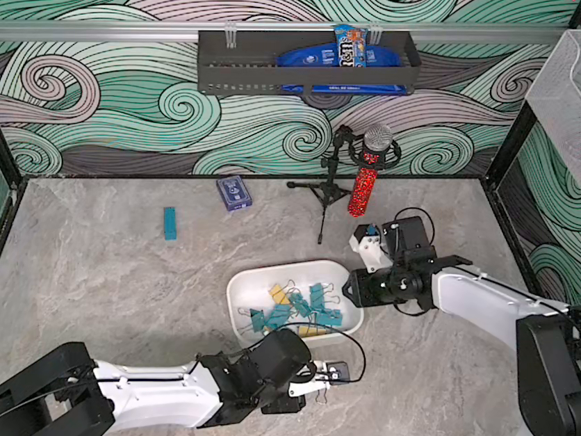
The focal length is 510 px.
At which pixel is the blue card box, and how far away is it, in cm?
(235, 195), 118.3 cm
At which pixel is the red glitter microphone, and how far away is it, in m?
(377, 141), 0.922 m
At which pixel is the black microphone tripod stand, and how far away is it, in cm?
(347, 147), 98.0 cm
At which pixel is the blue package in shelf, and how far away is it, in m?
(315, 55), 0.947 m
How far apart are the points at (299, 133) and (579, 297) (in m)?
0.658
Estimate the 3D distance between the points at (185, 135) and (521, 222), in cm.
80.9
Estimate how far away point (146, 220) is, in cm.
116.1
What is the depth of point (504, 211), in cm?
123.5
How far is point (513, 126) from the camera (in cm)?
115.1
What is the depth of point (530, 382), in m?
0.501
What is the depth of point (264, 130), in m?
1.186
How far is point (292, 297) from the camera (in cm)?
99.2
